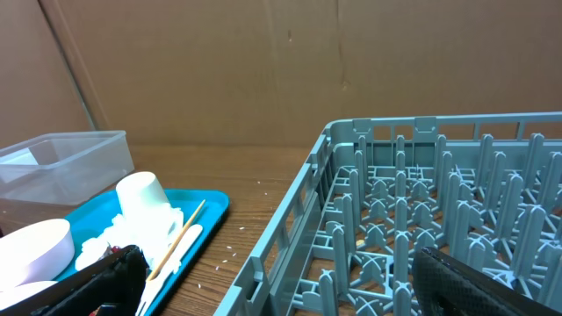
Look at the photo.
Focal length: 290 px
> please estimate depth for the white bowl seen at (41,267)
About 0.356 m
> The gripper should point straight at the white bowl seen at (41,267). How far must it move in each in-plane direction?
0.300 m left, then 0.204 m down
